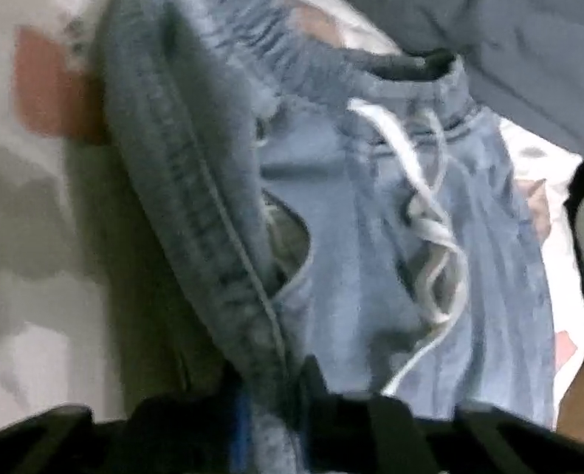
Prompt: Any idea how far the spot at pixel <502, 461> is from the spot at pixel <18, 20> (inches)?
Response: about 7 inches

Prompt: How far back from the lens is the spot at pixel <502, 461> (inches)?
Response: about 3 inches

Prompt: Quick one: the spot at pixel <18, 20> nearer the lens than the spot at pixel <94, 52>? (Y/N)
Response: Y

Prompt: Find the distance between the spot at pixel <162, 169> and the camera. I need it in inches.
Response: about 6 inches

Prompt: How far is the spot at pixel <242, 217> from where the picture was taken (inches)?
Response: about 6 inches

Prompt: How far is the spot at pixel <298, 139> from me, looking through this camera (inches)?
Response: about 10 inches

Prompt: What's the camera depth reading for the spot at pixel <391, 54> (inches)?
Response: about 14 inches

